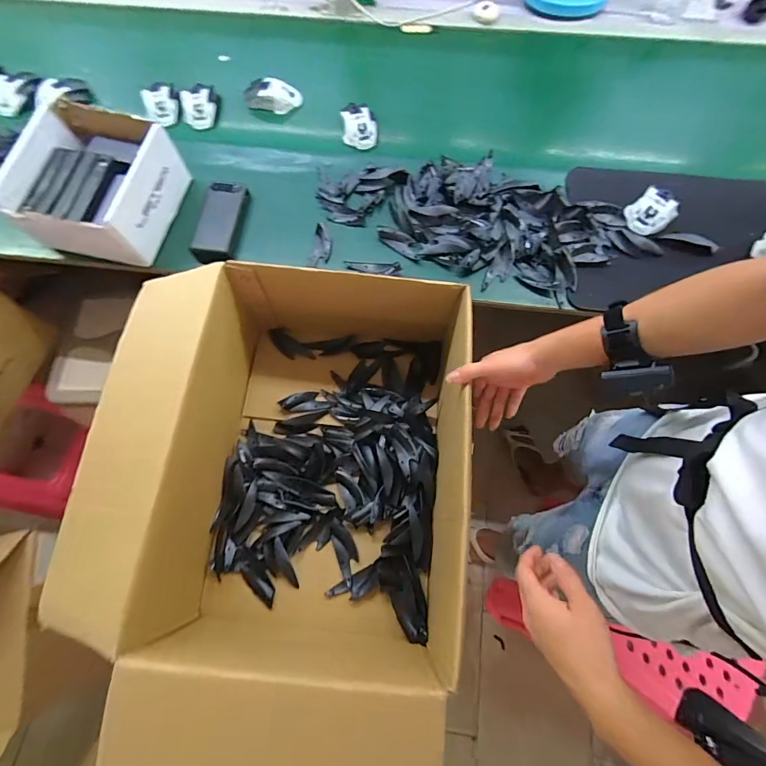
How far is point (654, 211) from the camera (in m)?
0.703
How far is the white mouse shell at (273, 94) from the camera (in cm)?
85.1
